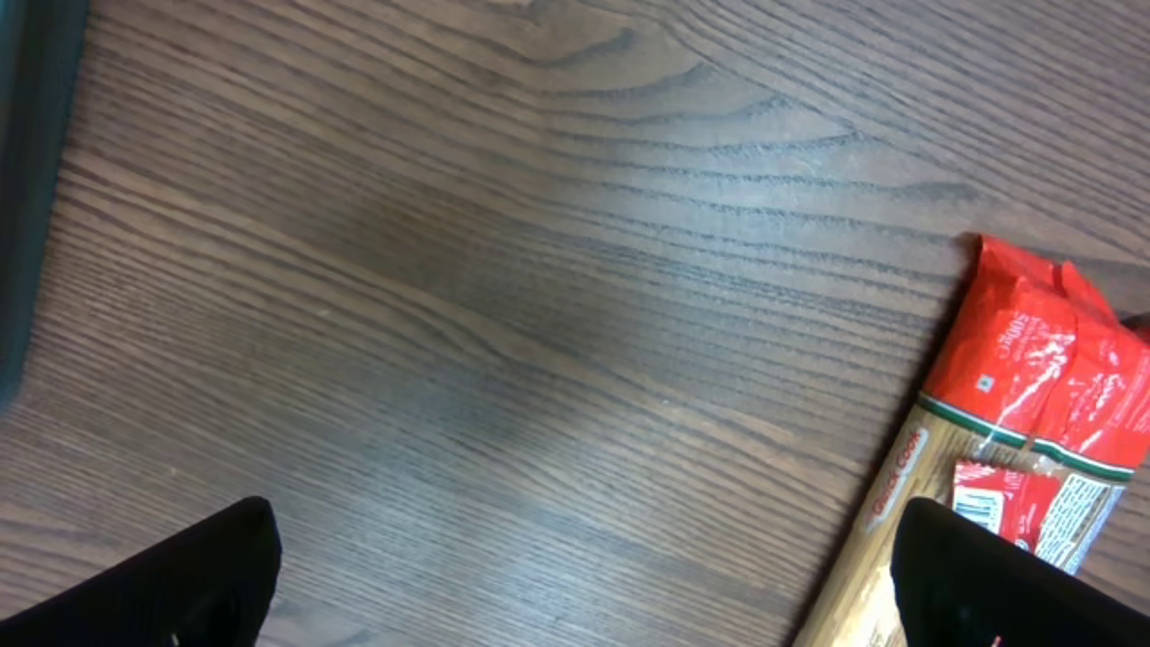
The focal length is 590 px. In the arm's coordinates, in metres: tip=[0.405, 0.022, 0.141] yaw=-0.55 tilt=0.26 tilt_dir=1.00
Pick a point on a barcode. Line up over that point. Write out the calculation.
Barcode: pixel (976, 502)
Where the gripper would land: (572, 337)
Error right in the image ≈ 0.150 m
Error up in the image ≈ -0.052 m
Image right, in the arm's axes = (cos(yaw), sin(yaw)) = (cos(-0.55), sin(-0.55)) = (0.853, -0.523)
Image up, in the arm's axes = (-sin(yaw), cos(yaw)) = (0.523, 0.853)
Move = error right × image right + error up × image up = 0.150 × (0.853, -0.523) + (-0.052) × (0.523, 0.853) = (0.101, -0.123) m
New position = tip + move = (0.405, 0.022) + (0.101, -0.123) = (0.506, -0.101) m
Length of the move = √(0.101² + (-0.123)²) = 0.159 m
Lined up before moving (within 0.02 m)? 0.159 ≥ 0.02, so no
